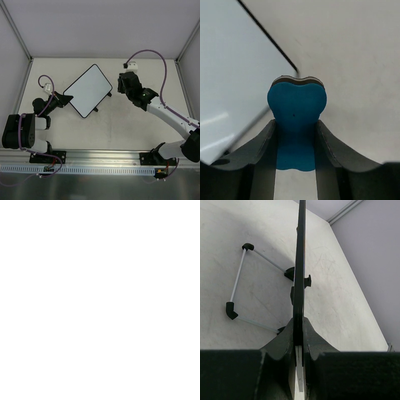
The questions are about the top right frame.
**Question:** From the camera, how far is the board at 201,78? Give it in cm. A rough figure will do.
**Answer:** 30

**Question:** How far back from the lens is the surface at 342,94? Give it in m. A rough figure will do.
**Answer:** 0.38

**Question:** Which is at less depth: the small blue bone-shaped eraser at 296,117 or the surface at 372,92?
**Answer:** small blue bone-shaped eraser at 296,117

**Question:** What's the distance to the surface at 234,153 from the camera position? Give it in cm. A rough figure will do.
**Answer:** 8

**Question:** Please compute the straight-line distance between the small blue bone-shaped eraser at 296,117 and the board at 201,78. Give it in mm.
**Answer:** 225

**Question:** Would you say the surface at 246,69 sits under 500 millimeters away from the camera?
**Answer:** Yes

